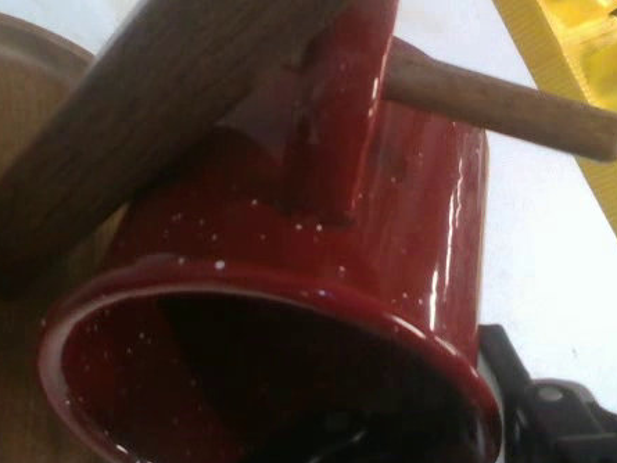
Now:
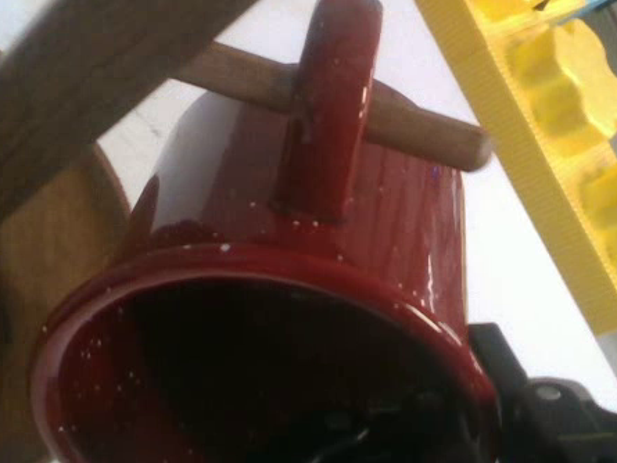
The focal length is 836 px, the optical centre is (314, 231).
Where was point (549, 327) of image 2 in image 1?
out of view
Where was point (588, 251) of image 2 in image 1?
out of view
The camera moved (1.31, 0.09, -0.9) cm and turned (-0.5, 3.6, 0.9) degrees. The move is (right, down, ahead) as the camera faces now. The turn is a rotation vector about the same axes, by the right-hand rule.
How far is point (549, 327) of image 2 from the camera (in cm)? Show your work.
Match in image 1: out of view, so can't triangulate
Depth by eye ≈ 49.5 cm
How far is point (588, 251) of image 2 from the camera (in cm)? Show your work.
Match in image 1: out of view, so can't triangulate
Depth by eye ≈ 81.0 cm
